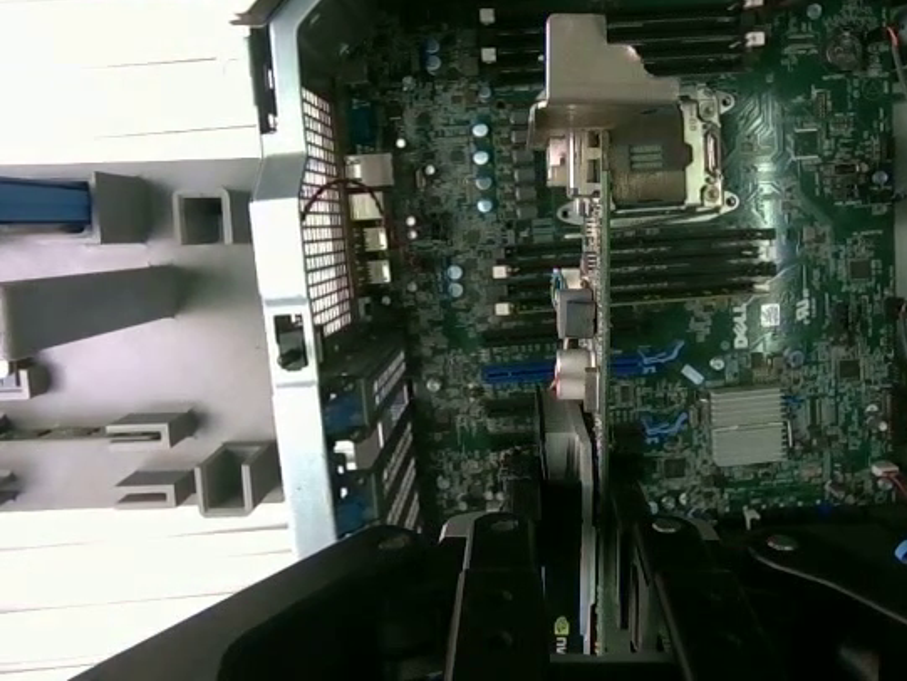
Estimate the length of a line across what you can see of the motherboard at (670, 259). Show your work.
True span ~ 30.2 cm
Edge pixels: (361, 271), (892, 252)
Span in pixels = sqrt((892 - 361)**2 + (271 - 252)**2) = 531 px
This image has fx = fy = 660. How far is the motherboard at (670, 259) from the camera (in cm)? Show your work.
Distance = focal length * true span / span in pixels = 660 * 30.2 / 531 = 37.5 cm
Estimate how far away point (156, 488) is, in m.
0.374
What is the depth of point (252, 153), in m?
0.386
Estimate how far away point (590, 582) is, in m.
0.133
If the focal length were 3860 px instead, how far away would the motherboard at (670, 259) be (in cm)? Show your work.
Distance = focal length * true span / span in pixels = 3860 * 30.2 / 531 = 219.5 cm
